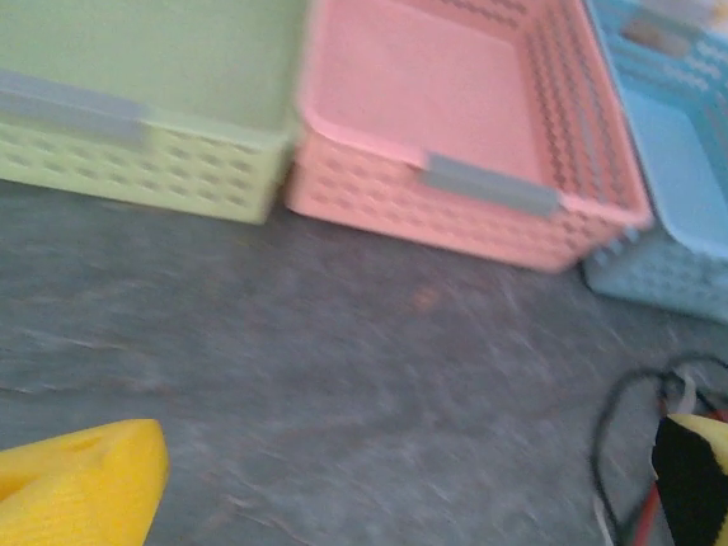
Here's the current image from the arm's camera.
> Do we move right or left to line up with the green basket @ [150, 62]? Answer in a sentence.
To bring the tool in line with the green basket @ [150, 62], nudge it left.
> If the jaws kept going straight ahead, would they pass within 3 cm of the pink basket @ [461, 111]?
no
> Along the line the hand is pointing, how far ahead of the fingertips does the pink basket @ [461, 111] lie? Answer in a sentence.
Measured along the approach axis, the fingertips are short of the pink basket @ [461, 111] by 35 cm.
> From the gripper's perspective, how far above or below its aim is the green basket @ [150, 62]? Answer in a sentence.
Looking through the wrist camera, the vertical separation between the gripper's forward line and the green basket @ [150, 62] is 5 cm up.
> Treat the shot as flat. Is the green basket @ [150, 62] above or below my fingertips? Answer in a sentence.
The green basket @ [150, 62] appears above the fingertips in the shot.
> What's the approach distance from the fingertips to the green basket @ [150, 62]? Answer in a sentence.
Along the gripper's pointing direction, the green basket @ [150, 62] lies ahead of the fingertips by 28 cm.
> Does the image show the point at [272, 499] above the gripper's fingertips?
No.
